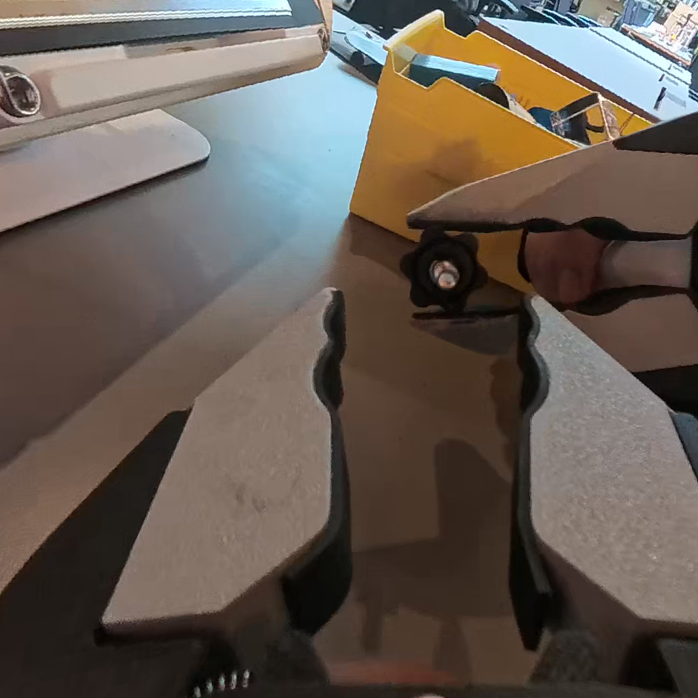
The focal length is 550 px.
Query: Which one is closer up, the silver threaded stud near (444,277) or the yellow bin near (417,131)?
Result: The silver threaded stud
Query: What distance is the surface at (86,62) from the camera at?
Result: ~0.168 meters
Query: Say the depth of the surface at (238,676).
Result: ~0.069 meters
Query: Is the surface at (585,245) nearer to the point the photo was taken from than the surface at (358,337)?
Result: Yes
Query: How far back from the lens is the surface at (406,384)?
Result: ~0.258 meters
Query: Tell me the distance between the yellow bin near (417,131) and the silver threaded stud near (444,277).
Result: ~0.198 meters
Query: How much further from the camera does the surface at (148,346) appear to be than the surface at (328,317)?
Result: ~0.109 meters
